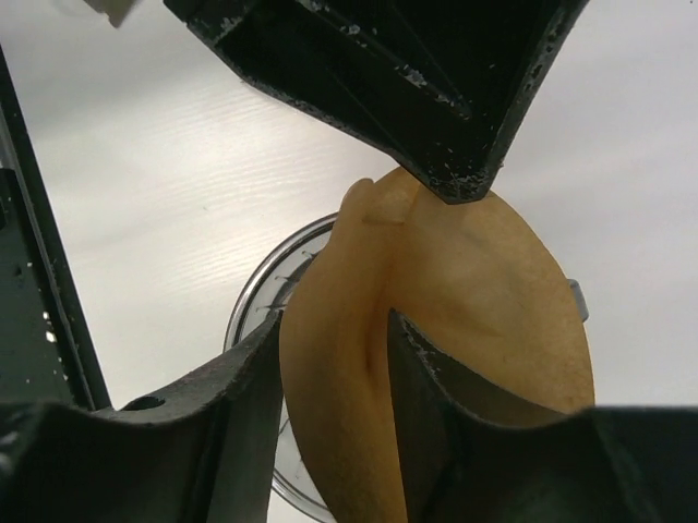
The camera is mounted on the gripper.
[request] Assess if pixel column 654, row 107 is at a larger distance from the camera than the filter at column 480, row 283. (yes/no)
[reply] yes
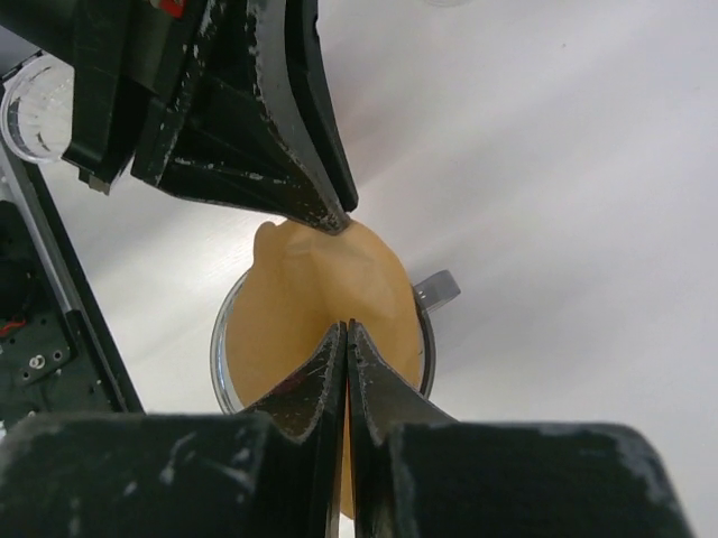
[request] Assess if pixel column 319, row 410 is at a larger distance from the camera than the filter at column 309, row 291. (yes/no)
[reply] no
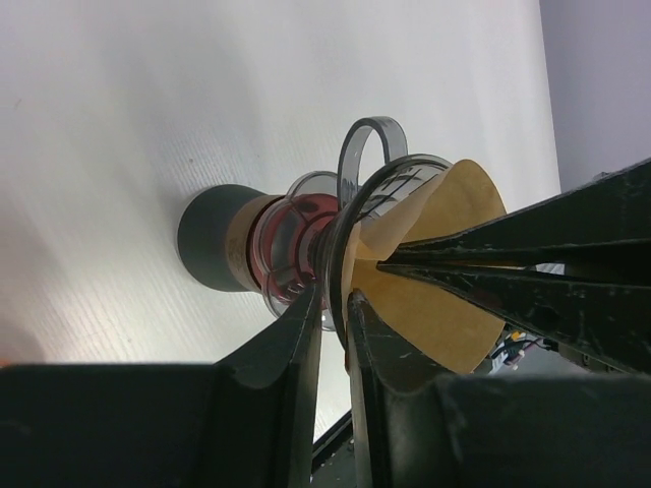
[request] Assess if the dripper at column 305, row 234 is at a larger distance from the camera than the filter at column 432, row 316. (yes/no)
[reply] yes
